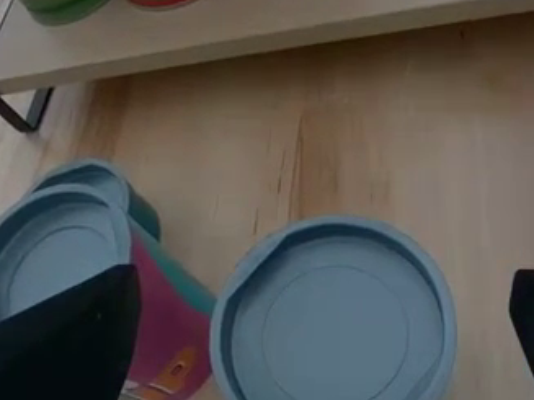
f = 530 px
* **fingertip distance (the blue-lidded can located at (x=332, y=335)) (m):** 0.036
